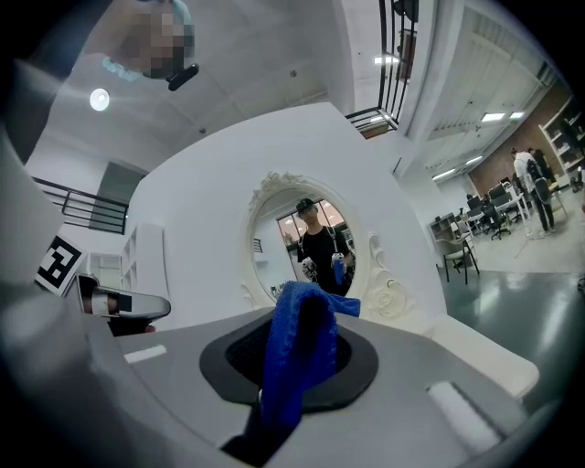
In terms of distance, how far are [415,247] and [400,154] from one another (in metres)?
3.03

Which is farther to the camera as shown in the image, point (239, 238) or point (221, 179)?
point (221, 179)

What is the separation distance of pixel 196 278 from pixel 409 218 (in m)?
1.16

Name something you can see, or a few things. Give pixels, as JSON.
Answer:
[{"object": "mirror", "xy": [309, 242]}, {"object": "blue cloth", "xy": [297, 351]}]

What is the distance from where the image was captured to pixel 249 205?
2.090 ft

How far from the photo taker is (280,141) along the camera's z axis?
2.309 feet

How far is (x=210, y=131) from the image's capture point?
3166mm

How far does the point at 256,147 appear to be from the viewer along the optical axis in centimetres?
75.7

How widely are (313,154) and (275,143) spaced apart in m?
0.27

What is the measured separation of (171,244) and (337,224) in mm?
1257

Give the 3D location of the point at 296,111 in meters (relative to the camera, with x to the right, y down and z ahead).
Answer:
(0.030, -0.813, 0.714)

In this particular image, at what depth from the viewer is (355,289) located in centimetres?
45.8

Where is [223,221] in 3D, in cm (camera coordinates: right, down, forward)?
(-39.2, -9.0, 74.3)

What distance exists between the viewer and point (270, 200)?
0.67m

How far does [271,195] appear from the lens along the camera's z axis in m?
0.64

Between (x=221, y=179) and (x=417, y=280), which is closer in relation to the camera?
(x=417, y=280)

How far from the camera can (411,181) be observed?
8.384 ft

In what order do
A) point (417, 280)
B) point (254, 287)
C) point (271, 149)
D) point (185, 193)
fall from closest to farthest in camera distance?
point (417, 280), point (254, 287), point (271, 149), point (185, 193)
